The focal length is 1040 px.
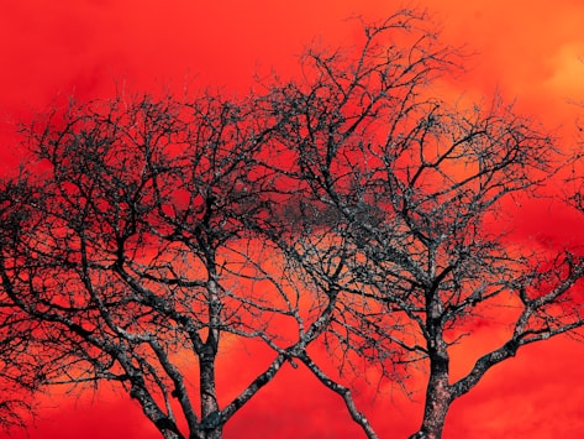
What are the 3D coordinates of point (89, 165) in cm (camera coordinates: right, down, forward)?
(-579, -155, 3016)

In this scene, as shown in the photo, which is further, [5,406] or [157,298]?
[5,406]

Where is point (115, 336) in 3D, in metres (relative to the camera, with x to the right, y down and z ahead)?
(-5.22, 3.48, 31.08)

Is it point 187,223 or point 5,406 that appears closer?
point 187,223

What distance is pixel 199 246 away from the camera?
32.1m

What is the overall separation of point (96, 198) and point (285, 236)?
19.4 ft

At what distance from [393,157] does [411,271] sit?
3441 millimetres

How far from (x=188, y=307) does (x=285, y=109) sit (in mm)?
6679

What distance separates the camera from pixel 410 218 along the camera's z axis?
3030cm

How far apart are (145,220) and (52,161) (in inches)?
126

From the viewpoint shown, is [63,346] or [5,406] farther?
[5,406]

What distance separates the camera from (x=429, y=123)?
3085 centimetres

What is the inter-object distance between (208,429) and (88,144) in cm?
887

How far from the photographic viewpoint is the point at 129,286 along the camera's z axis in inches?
1259

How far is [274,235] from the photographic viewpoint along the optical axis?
107 ft

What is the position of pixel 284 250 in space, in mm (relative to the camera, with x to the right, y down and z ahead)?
(-220, 939, 31706)

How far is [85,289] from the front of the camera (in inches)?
1236

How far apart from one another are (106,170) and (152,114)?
225 cm

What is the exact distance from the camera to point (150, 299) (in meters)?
31.1

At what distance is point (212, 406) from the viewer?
99.6ft

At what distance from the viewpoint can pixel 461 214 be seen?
30.2 m
